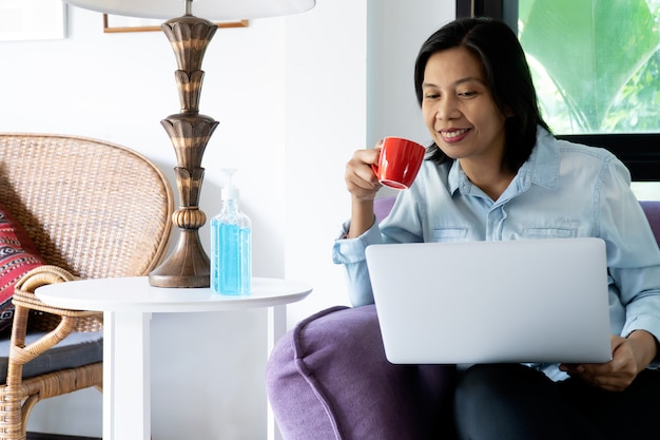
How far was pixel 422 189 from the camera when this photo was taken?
1.48 metres

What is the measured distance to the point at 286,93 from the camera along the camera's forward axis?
206 cm

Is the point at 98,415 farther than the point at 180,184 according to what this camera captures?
Yes

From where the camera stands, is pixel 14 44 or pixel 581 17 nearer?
pixel 581 17

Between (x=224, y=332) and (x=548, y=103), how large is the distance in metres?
1.08

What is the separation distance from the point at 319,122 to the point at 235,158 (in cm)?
35

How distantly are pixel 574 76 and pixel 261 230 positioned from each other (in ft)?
3.02

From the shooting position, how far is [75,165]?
2.20 m

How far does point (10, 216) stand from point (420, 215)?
3.95ft

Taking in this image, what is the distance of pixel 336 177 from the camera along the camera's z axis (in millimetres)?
2041

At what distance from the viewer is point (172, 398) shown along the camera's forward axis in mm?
2344

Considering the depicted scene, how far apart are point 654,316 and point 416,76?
58cm

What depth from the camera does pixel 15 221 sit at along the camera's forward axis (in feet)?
7.09

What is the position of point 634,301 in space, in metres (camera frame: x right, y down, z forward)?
(0.48, 0.13, 1.29)

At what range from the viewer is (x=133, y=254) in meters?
2.08

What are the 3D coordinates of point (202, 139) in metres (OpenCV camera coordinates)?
(-0.25, -0.16, 1.62)

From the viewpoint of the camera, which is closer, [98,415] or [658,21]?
[658,21]

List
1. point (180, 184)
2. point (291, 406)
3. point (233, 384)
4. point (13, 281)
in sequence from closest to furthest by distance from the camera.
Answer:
1. point (291, 406)
2. point (180, 184)
3. point (13, 281)
4. point (233, 384)

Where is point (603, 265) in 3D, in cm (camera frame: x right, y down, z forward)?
(31, 5, 93)

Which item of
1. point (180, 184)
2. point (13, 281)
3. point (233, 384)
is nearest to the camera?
point (180, 184)

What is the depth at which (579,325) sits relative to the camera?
3.15 feet

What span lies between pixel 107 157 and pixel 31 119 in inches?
15.5

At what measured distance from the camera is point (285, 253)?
2.15 m
